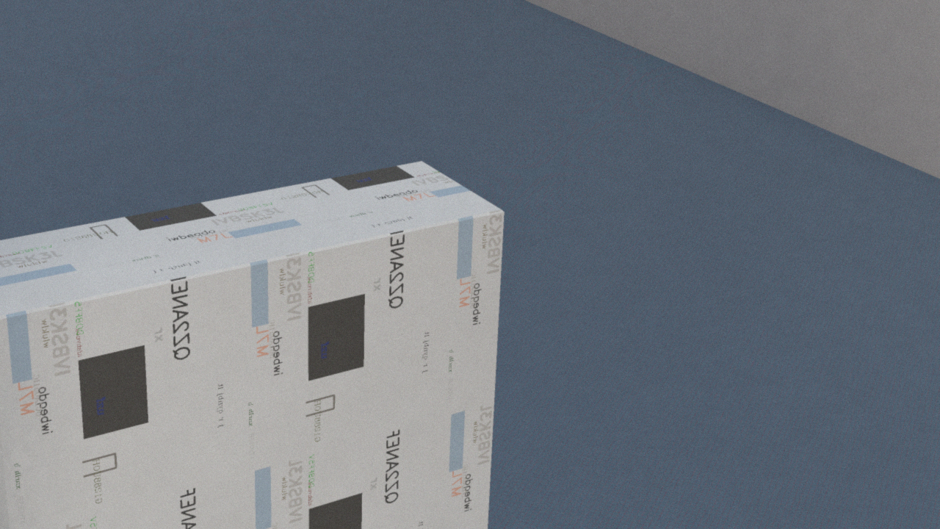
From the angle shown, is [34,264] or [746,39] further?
[746,39]

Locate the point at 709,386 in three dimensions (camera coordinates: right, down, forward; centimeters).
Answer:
(41.2, 20.9, 273.3)

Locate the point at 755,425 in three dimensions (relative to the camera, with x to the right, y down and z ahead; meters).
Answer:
(0.470, 0.266, 2.614)

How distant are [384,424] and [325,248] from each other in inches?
3.18

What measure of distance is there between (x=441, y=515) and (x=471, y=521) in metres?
0.016

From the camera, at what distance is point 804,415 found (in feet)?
8.700

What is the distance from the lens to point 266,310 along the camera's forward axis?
545 mm

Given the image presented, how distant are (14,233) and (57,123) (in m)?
0.665

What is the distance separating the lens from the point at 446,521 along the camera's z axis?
63.0 cm

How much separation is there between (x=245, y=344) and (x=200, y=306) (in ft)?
0.079

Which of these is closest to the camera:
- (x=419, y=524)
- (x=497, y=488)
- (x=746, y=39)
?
(x=419, y=524)

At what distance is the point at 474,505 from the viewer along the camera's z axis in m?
0.636

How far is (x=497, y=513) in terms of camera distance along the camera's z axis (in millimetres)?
2345

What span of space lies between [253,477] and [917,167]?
3.399m

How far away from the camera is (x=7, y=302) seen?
50.1 centimetres

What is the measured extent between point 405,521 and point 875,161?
3348mm

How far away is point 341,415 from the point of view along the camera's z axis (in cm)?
58.1

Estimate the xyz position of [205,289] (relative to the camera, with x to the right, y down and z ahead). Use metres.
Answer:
(-0.088, 0.008, 0.529)

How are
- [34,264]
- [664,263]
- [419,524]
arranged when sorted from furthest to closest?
1. [664,263]
2. [419,524]
3. [34,264]

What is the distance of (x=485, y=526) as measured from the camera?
0.644 meters

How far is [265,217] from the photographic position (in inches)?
22.49

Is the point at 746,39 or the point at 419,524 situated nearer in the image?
the point at 419,524

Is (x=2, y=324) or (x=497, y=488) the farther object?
(x=497, y=488)
